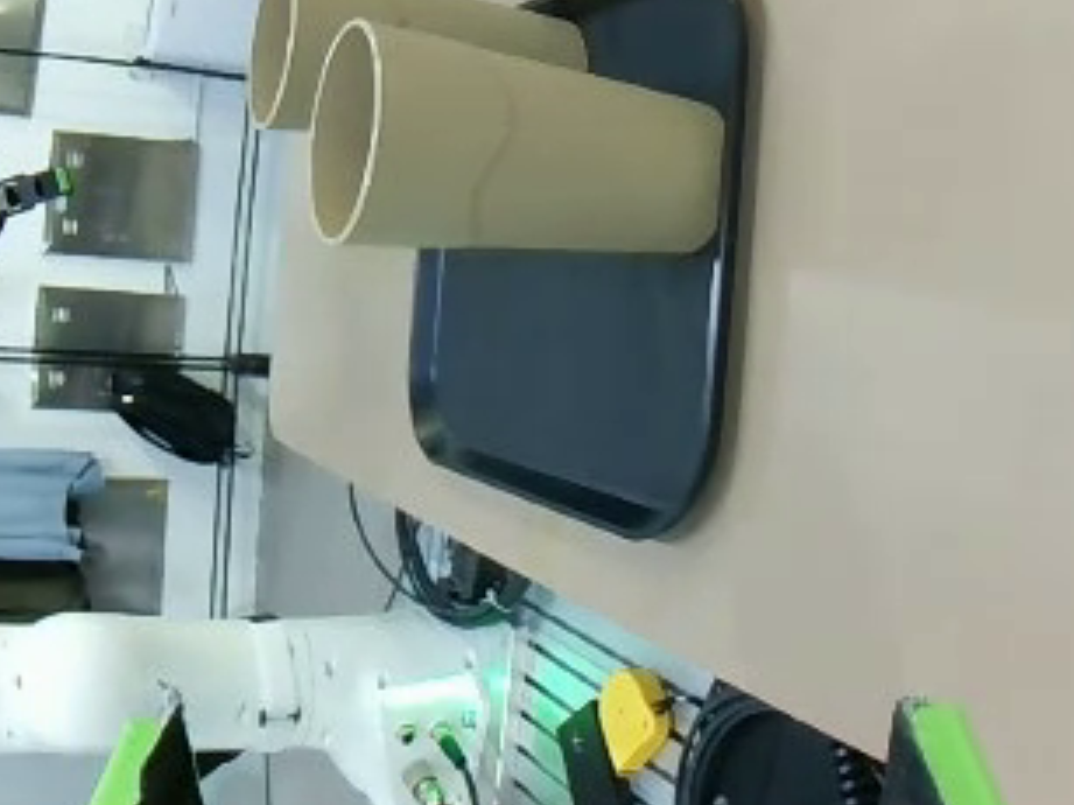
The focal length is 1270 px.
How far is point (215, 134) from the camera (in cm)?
431.0
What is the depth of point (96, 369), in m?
4.179
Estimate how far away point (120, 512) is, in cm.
430.7
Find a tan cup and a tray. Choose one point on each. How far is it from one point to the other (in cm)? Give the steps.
Tan cup: pixel (446, 145), depth ≈ 44.6 cm
Tray: pixel (568, 372), depth ≈ 63.5 cm
Gap in the image plane ≈ 9.4 cm
Depth gap = 63.5 − 44.6 = 18.9 cm
Distance = √(gap in the image plane² + depth gap²) = √(9.4² + 18.9²) = 21.1 cm
